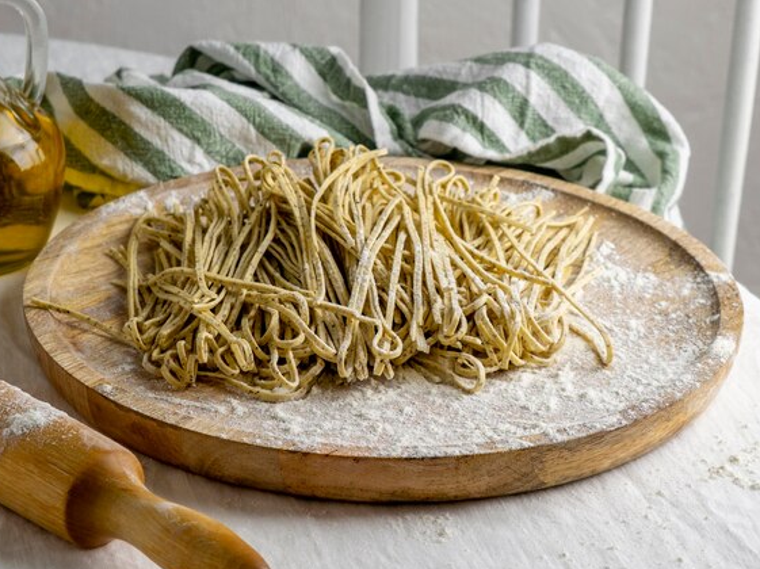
Query: The round wooden board at pixel column 409, row 408 — how long is it? Answer in mm. Roughly is fine. Digits only.
Result: 276
Query: Work out whether the round wooden board at pixel column 409, row 408 or the bottle handle at pixel column 31, row 31 is the more distant one.
Result: bottle handle
